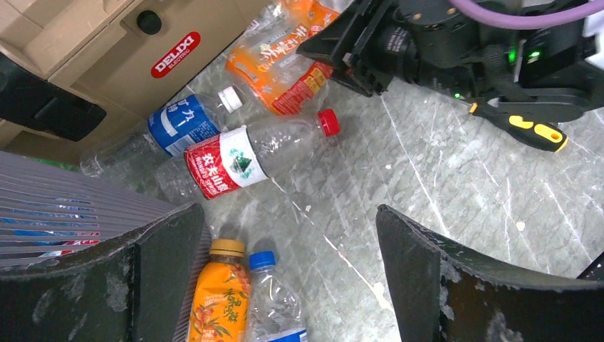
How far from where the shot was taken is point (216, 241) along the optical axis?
0.359 m

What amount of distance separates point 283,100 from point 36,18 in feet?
0.757

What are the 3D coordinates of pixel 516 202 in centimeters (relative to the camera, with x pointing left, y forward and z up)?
(-24.8, 35.0, -3.4)

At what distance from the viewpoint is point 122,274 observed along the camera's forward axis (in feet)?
0.271

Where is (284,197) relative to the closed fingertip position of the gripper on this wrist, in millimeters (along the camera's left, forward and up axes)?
(15, 247, -13)

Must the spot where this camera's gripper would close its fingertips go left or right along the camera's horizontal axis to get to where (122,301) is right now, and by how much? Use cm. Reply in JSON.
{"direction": "left", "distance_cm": 4.2}

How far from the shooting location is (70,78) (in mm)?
286

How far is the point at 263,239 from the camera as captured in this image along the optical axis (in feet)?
1.276

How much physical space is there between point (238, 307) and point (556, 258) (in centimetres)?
35.3

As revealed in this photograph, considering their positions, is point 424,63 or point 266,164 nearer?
point 424,63

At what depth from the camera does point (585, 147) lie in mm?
351

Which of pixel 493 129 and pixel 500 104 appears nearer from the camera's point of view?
pixel 500 104

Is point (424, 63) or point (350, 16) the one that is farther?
point (350, 16)

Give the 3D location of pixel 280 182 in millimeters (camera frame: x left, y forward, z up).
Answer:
(26, 400, -12)

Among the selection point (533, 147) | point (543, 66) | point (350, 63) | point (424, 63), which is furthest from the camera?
point (533, 147)

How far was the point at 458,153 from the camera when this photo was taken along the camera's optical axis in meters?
0.372

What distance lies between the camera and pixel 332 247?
1.225ft

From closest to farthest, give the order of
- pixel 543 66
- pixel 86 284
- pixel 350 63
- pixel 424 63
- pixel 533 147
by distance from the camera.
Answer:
pixel 86 284 → pixel 543 66 → pixel 424 63 → pixel 350 63 → pixel 533 147

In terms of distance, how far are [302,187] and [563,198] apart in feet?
0.984

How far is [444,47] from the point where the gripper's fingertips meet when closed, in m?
0.170

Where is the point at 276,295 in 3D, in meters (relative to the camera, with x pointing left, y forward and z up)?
(0.029, 0.347, -0.138)

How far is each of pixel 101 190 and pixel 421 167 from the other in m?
0.333

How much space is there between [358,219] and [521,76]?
0.217 meters

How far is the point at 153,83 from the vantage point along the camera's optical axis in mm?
394

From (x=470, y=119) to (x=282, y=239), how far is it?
0.277 metres

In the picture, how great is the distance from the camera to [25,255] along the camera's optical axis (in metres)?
0.151

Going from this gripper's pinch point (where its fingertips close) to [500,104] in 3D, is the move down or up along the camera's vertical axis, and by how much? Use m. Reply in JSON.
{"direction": "up", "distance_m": 0.073}
